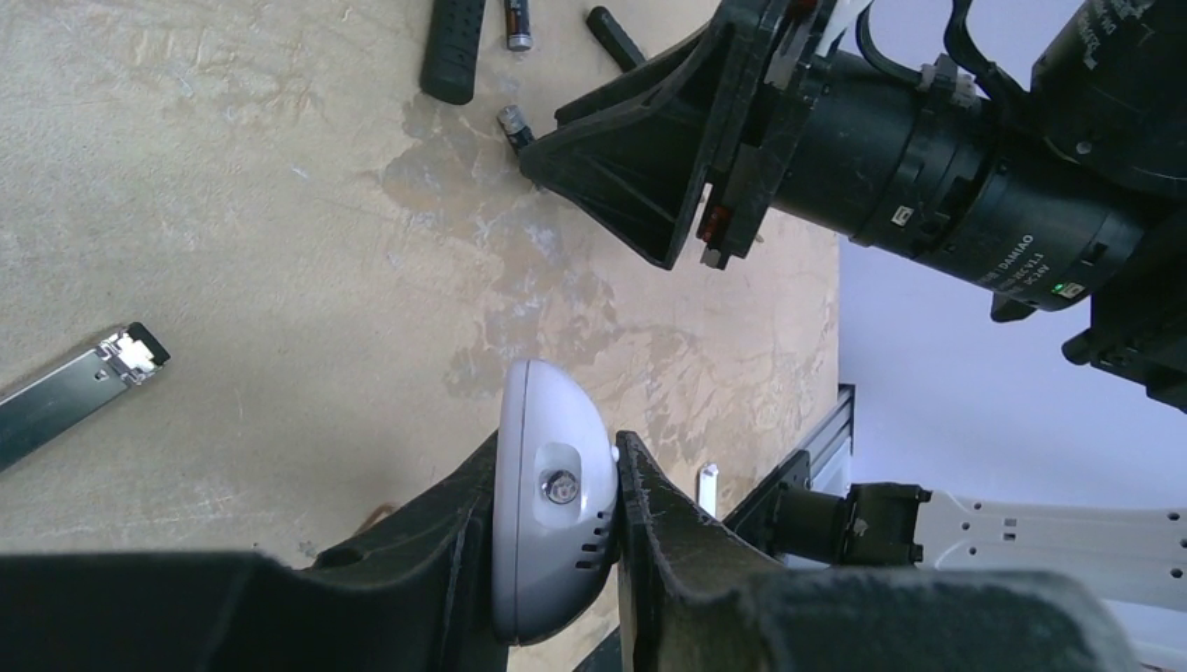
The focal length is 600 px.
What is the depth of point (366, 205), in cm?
21.7
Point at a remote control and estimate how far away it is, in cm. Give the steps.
Pixel: (555, 559)
Endpoints: (554, 366), (554, 634)
Apparent span = 634 - 366 = 268 px
Physical span ~ 4.2 cm
Distance = focal length * physical span / apparent span = 600 * 4.2 / 268 = 9.4 cm
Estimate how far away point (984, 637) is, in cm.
3.1
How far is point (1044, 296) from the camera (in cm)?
19.8
